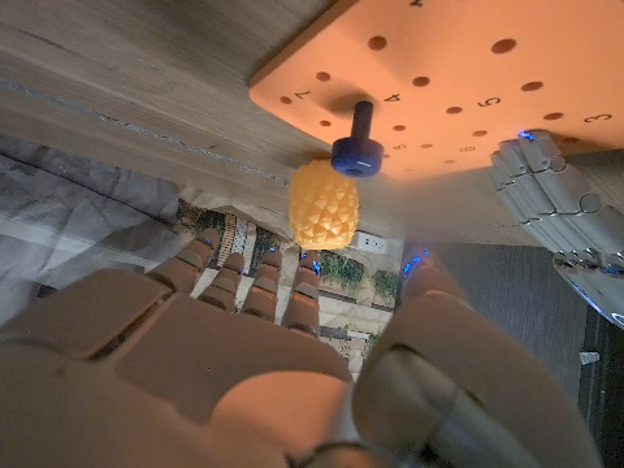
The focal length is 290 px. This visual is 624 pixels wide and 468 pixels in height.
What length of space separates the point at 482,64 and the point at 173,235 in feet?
1.94

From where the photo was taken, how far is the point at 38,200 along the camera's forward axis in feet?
1.50

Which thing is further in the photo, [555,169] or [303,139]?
[303,139]

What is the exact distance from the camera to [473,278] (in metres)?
1.93

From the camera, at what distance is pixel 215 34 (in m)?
0.17

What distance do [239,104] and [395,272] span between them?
0.98 metres

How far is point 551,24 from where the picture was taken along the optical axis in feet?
0.47

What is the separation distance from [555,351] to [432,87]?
6.251 ft

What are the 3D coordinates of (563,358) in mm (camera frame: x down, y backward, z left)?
(567, -1570, -1216)

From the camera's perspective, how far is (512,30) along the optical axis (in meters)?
0.15

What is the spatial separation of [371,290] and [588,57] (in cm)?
92.9

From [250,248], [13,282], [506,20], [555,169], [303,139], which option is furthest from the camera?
[250,248]

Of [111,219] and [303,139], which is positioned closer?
[303,139]

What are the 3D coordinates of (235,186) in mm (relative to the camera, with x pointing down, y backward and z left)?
(-85, -560, 152)

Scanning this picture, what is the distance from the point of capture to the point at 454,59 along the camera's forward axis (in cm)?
16.5

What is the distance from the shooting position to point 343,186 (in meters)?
0.34

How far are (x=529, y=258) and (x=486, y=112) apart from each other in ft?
6.14

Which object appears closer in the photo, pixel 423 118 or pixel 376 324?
pixel 423 118

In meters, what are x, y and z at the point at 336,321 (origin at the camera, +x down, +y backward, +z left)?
(0.261, -0.938, -0.071)

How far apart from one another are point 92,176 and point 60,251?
0.15 meters

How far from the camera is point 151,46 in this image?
0.19m

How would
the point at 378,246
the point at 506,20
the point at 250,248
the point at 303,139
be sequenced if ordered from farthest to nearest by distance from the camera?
the point at 378,246 > the point at 250,248 > the point at 303,139 > the point at 506,20

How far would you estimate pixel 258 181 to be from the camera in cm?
49.7
